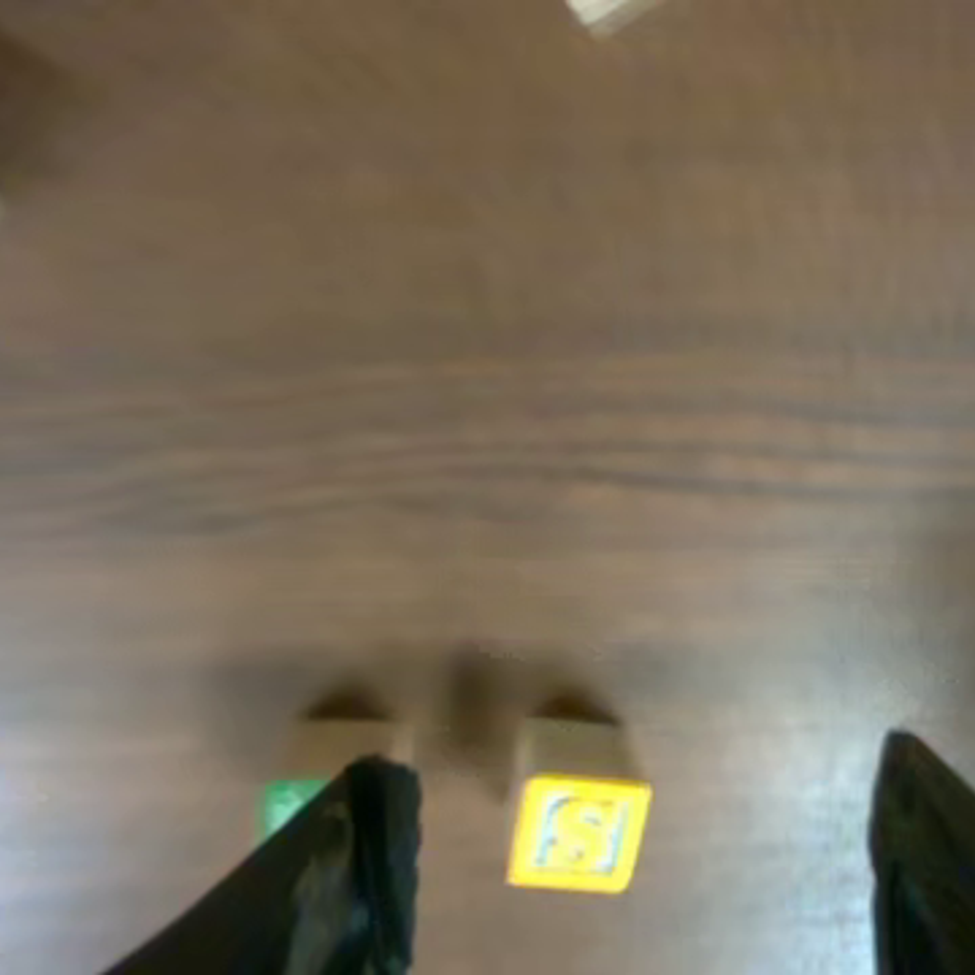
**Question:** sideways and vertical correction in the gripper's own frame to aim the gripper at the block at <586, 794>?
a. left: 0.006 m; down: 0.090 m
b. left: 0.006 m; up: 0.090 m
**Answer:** a

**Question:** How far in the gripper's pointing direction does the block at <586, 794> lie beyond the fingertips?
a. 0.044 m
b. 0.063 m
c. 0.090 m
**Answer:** c

